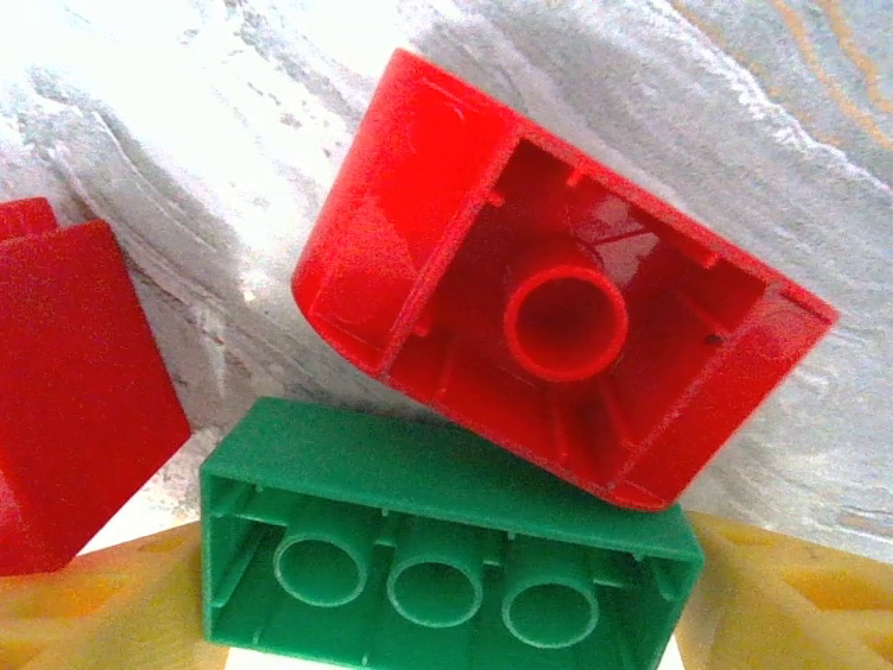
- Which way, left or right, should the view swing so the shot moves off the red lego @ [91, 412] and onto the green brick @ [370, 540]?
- Right
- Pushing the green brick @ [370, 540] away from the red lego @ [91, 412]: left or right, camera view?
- Right
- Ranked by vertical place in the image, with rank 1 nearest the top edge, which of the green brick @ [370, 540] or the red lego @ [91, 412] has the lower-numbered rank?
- The red lego
